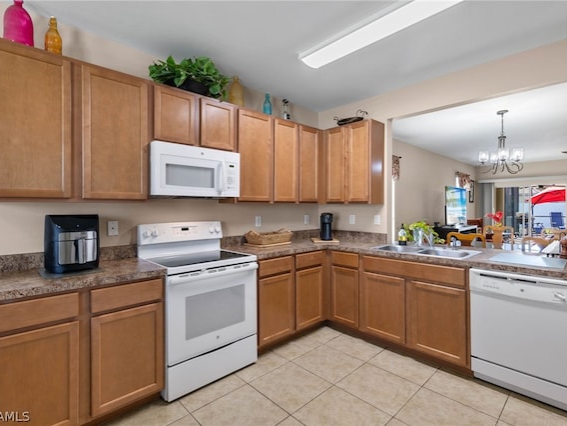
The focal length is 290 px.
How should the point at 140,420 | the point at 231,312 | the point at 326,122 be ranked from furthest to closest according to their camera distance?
the point at 326,122
the point at 231,312
the point at 140,420

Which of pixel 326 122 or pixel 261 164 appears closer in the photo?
pixel 261 164

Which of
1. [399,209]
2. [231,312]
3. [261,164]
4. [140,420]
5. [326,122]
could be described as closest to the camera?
[140,420]

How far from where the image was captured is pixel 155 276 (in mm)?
1865

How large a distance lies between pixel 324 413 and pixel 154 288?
1374mm

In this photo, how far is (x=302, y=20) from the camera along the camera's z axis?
199cm

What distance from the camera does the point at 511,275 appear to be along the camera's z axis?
2018mm

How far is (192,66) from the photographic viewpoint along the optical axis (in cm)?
227

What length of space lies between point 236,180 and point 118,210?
970mm

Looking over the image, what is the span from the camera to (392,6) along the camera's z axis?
179cm

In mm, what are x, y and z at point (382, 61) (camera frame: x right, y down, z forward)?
(873, -1333, 2532)

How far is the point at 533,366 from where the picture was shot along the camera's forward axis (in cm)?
195

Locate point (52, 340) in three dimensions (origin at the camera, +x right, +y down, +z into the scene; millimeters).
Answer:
(-1228, 676, 1493)

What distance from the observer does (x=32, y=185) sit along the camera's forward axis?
165 cm

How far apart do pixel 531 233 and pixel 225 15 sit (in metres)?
10.7

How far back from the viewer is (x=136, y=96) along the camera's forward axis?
2.04m

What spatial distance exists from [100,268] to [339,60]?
2502 mm

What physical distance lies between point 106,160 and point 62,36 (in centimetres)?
97

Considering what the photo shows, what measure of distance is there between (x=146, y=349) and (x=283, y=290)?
1.26 meters

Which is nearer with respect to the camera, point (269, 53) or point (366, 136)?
point (269, 53)

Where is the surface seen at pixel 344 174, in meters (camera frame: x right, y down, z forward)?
(0.70, -0.44, 3.30)

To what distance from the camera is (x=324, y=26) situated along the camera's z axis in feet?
6.77

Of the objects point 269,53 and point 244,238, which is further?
point 244,238
